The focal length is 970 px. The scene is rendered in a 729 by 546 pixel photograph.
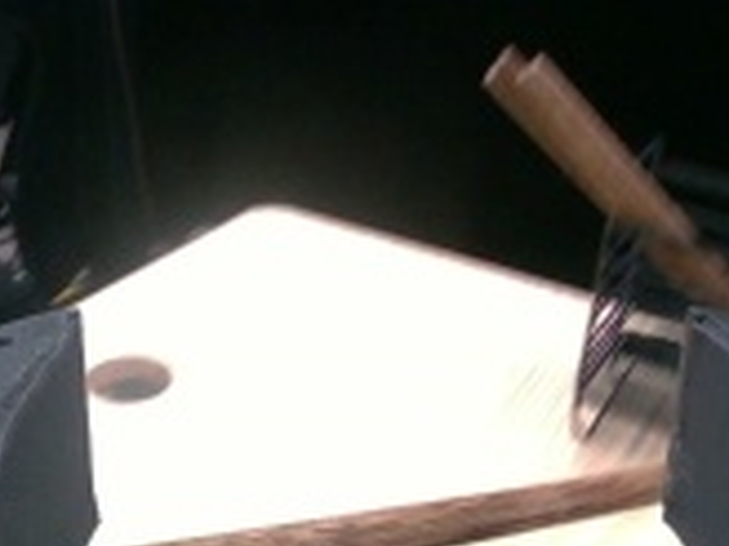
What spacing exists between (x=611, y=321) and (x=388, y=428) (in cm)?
13.5

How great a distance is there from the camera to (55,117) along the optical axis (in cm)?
153.9

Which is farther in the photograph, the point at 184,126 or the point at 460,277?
the point at 184,126

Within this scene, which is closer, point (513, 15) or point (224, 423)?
point (224, 423)

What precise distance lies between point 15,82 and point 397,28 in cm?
52.8

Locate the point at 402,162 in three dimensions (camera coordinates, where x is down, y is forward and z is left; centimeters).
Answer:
(-15.8, 139.1, -5.1)

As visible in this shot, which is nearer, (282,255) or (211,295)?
(211,295)

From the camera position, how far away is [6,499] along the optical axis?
7.3 centimetres

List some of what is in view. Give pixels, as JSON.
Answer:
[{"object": "chopstick", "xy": [322, 539]}]

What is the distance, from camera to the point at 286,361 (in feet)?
1.852

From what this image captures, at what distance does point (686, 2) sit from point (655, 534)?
2.722ft

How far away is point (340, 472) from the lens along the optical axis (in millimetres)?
477

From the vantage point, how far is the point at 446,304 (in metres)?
0.641

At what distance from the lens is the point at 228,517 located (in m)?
0.442

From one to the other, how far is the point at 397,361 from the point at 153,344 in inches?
5.78

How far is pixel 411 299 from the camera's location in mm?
642

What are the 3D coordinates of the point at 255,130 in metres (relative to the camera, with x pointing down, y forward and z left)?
(-0.221, 1.504, 0.172)

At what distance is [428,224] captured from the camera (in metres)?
1.407
